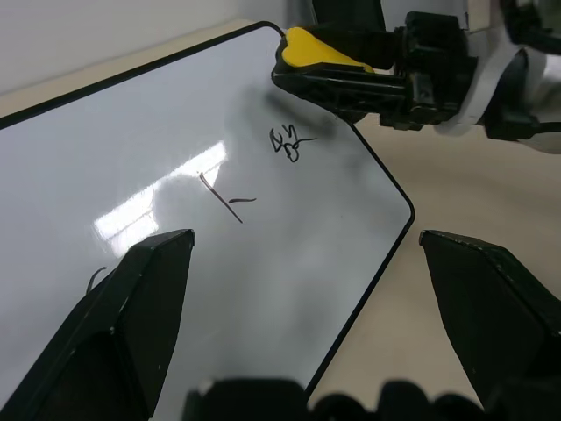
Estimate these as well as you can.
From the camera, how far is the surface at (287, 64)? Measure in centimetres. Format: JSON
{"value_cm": 18.9}
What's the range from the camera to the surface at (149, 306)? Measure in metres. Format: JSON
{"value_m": 0.070}
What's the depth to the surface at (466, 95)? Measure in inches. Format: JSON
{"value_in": 7.3}
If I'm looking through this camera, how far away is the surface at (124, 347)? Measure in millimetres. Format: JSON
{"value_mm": 60}
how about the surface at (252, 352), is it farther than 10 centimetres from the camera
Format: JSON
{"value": true}
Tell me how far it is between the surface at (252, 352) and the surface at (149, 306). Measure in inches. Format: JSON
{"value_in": 5.1}
